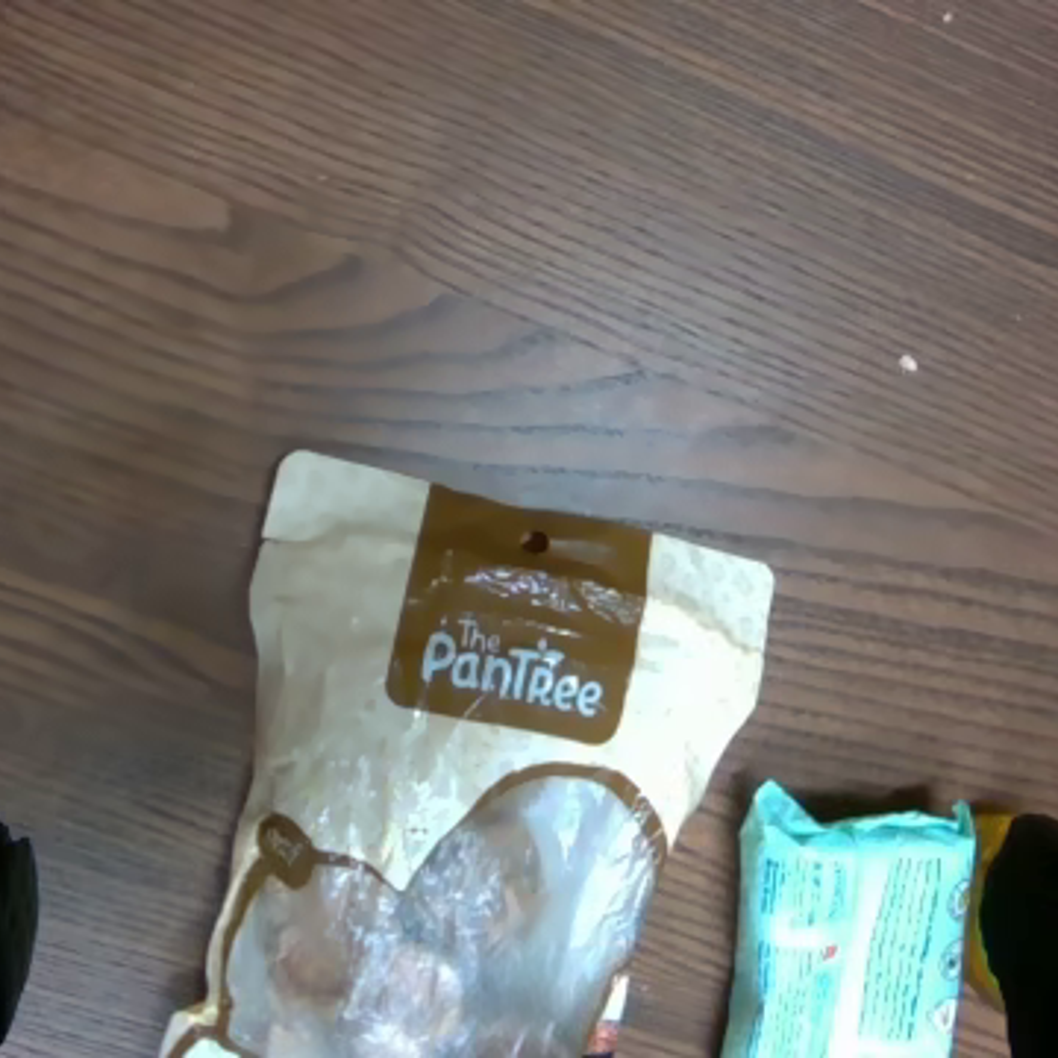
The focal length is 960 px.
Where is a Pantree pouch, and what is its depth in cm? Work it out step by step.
Position in the image: (512, 650)
Edge pixels: (257, 759), (667, 837)
Apparent size = √((667 − 257)² + (837 − 759)²) = 417 px
True size ≈ 12.5 cm
Depth = focal length × true size ÷ apparent size = 960 × 12.5 ÷ 417 = 28.8 cm
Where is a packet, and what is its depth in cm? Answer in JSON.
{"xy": [859, 886], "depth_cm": 28.9}
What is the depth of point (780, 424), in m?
0.31
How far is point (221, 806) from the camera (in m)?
0.29
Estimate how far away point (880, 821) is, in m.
0.29
